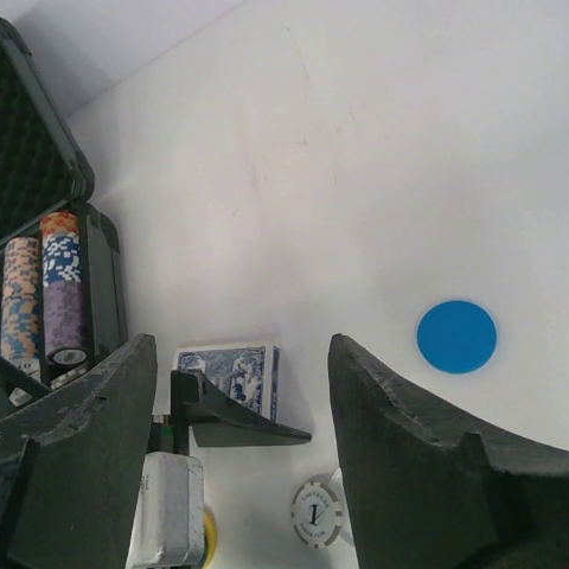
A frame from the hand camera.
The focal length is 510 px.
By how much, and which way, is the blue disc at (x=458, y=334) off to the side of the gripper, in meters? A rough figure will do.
Right: 0.14 meters.
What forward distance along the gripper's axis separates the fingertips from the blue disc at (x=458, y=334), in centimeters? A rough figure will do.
11 centimeters.
